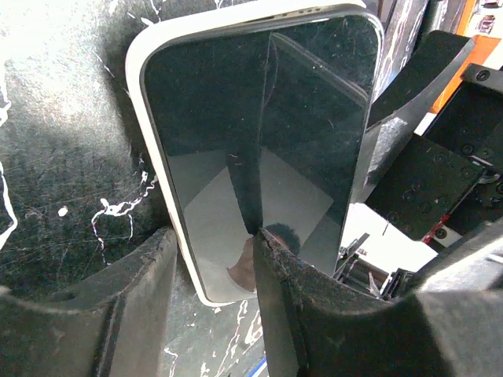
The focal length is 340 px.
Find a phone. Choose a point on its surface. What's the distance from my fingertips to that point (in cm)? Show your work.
Where the fingertips would meet: pixel (212, 232), depth ~ 14.9 cm
Phone: pixel (250, 74), depth ~ 11.1 cm
Forward = object depth - fingertip depth = 11.1 - 14.9 = -3.8 cm
Right of the fingertips ~ 1.3 cm
Down from the fingertips ~ -5.6 cm
Total distance = sqrt(forward**2 + right**2 + down**2) = sqrt((-3.8)**2 + 1.3**2 + (-5.6)**2) = 6.9 cm
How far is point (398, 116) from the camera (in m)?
0.169
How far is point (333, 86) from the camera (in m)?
0.123
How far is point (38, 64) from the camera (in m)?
0.082
